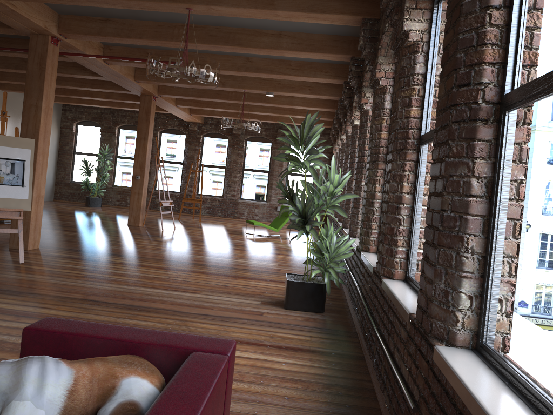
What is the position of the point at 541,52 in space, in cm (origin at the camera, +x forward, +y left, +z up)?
(170, -94, 47)

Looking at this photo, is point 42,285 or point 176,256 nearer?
point 42,285

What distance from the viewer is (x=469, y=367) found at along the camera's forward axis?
173 cm

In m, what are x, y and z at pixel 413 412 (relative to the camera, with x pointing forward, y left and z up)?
(2.12, -0.61, -1.01)

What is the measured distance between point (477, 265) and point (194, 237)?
8.68 meters

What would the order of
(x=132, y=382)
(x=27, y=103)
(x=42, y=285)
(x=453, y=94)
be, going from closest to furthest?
(x=132, y=382) < (x=453, y=94) < (x=42, y=285) < (x=27, y=103)

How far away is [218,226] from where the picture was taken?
1311 cm

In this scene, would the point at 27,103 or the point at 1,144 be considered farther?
the point at 27,103

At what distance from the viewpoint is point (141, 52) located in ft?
26.9

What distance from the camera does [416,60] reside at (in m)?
3.42

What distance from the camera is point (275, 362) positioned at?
137 inches

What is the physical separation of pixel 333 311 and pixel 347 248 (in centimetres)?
73

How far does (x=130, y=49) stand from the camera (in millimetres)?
8225

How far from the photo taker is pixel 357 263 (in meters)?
5.22

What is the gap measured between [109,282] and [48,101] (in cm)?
312

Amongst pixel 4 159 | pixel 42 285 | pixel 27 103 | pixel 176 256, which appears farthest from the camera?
pixel 176 256

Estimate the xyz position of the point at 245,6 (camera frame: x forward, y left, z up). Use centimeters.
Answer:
(511, 33, 191)

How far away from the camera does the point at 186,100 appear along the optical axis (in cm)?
1262

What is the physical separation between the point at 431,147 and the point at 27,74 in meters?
6.03

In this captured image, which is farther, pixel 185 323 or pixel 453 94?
pixel 185 323

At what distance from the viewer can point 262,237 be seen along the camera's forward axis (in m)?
11.5

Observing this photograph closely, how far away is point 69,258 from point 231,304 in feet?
9.46

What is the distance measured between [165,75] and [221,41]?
4.44 feet
